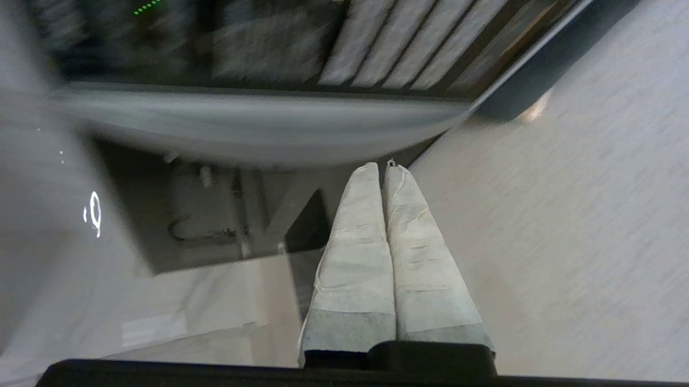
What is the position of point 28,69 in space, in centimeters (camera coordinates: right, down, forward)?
(-12.6, -5.0, 13.8)

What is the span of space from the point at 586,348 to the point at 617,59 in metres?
0.176

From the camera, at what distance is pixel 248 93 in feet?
0.588

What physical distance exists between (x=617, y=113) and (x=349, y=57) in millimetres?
153

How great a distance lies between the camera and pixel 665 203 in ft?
0.582

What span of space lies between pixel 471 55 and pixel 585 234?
0.430 feet

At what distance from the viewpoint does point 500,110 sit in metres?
0.260

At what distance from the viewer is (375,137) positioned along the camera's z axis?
223 mm

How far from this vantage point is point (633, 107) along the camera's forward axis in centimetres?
18.6

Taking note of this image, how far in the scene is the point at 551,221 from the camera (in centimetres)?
23.3

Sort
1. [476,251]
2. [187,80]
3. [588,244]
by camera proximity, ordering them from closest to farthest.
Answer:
1. [187,80]
2. [588,244]
3. [476,251]

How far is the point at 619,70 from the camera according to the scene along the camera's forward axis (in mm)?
190

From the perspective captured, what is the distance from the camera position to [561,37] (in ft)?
0.673

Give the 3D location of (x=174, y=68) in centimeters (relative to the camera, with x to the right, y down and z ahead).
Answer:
(-7.4, -5.4, 15.0)

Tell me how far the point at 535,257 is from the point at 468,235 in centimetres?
6.3

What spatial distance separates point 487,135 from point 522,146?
33 millimetres

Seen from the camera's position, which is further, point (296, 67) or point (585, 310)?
point (585, 310)

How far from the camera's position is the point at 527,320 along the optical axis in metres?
0.258

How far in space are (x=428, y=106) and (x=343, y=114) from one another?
61 mm

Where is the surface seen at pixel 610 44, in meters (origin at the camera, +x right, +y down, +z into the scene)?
(0.148, -0.084, 0.193)

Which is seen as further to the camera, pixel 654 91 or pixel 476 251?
pixel 476 251

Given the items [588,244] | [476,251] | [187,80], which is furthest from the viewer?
[476,251]

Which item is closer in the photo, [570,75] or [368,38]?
[368,38]
